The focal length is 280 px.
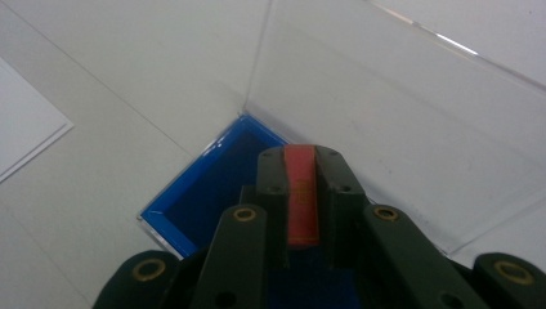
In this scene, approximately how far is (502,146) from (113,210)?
248 mm

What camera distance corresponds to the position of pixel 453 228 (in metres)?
0.160

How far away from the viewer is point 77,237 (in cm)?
15.5

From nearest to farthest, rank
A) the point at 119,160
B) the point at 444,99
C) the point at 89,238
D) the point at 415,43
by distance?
1. the point at 89,238
2. the point at 119,160
3. the point at 444,99
4. the point at 415,43

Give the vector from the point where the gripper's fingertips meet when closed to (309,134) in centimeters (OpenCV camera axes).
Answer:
(1.6, -1.9, 7.3)

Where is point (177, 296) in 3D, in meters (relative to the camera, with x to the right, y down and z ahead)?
(-0.019, 0.028, 0.055)

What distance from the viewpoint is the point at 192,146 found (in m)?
0.180

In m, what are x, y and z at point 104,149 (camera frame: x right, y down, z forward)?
(-0.107, -0.003, 0.178)

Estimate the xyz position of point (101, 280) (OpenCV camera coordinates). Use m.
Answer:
(-0.090, 0.066, 0.146)

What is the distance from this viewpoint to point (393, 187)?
0.170 metres

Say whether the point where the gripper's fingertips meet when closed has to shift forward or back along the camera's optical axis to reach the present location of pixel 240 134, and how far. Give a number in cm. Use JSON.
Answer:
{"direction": "forward", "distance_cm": 5.4}

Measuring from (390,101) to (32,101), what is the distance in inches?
9.84

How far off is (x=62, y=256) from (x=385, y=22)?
0.912 ft

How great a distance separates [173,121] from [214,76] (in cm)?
4.6

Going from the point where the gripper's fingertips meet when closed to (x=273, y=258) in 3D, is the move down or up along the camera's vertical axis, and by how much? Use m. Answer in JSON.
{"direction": "down", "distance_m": 0.023}

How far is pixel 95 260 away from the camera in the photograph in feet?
0.493

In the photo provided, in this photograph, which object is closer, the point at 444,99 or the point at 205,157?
the point at 205,157

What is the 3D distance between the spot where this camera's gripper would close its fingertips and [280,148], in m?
0.011

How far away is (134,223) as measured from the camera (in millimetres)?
159

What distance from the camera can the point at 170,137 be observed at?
18.3 centimetres

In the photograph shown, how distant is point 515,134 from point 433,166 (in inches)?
2.63

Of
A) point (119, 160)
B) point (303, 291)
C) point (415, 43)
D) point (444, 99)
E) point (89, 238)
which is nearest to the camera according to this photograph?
point (303, 291)

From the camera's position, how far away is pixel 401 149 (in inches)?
7.13

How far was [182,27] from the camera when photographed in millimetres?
226

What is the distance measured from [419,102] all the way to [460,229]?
89mm

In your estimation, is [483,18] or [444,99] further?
[483,18]

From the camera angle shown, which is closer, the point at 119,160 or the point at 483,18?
the point at 119,160
